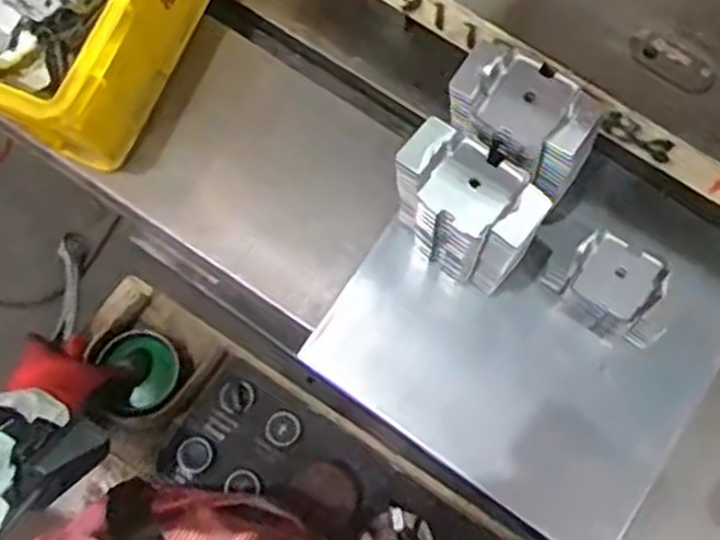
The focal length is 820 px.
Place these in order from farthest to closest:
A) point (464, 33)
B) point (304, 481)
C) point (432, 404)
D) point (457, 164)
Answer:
point (304, 481) → point (432, 404) → point (464, 33) → point (457, 164)

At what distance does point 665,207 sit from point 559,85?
18.3cm

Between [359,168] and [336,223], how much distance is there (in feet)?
0.157

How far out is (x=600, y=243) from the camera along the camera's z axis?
0.573 m

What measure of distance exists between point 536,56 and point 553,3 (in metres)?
0.044

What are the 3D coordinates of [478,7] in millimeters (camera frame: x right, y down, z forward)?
(78, -173, 535)

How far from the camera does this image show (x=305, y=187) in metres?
0.653

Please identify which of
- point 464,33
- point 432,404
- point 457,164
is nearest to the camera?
point 457,164

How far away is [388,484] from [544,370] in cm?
19.3

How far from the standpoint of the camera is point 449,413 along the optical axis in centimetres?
61.7

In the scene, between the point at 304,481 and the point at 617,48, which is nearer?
the point at 617,48

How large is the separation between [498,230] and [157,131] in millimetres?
312

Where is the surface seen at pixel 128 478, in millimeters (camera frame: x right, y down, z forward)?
(-207, 186, 736)

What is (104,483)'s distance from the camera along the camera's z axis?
2.380ft

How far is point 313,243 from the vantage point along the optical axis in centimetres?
64.4

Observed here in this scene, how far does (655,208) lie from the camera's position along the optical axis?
635 mm

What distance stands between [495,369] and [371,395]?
96mm

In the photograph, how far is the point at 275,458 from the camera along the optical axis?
728mm

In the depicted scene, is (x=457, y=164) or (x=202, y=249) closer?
(x=457, y=164)

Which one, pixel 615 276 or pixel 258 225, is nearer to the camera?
pixel 615 276

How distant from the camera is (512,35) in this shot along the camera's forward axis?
1.758 ft

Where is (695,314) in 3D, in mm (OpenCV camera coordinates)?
(251, 34, 612)

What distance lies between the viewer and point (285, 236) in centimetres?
64.7
